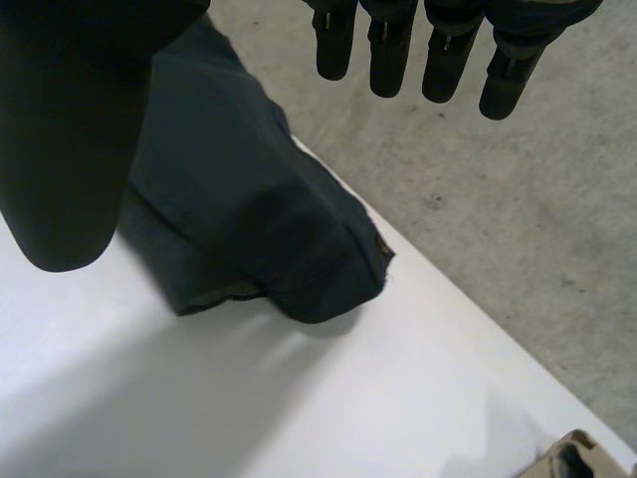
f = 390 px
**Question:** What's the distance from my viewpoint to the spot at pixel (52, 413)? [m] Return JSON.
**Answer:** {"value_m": 0.16}

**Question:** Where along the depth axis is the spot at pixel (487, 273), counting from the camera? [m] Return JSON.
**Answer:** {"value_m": 0.55}

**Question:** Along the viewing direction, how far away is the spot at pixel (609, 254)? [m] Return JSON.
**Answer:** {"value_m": 0.48}

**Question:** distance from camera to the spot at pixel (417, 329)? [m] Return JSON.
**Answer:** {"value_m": 0.38}

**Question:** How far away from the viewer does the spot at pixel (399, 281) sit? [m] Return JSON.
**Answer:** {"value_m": 0.45}

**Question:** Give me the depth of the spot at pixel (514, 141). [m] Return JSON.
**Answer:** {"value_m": 0.51}

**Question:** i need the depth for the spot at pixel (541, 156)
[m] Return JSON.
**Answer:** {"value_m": 0.50}

